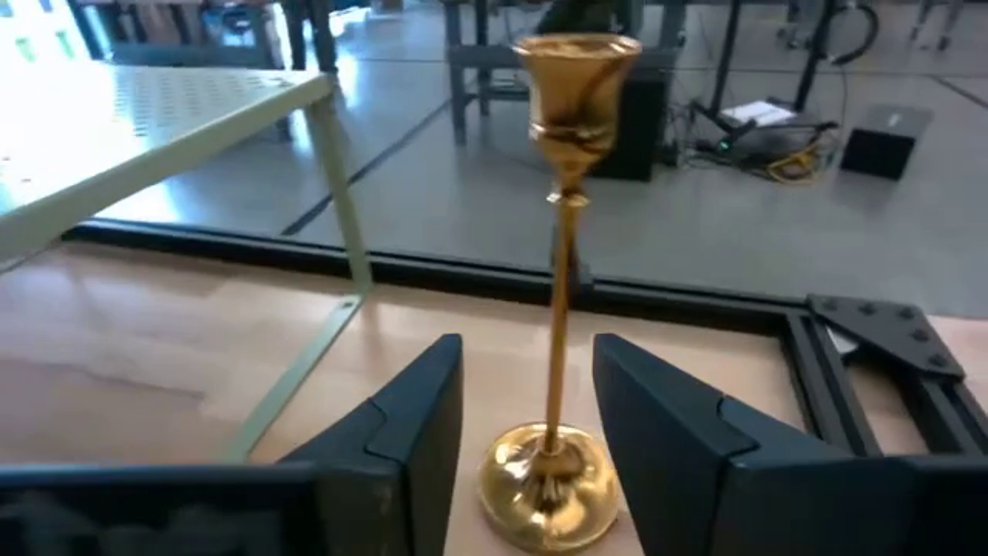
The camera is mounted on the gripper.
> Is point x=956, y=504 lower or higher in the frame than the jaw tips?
lower
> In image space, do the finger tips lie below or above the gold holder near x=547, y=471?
above
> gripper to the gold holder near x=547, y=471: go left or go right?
right
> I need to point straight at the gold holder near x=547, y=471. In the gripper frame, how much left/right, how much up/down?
right by 1.4 centimetres, down by 10.6 centimetres
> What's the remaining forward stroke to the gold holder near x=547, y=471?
8.4 centimetres
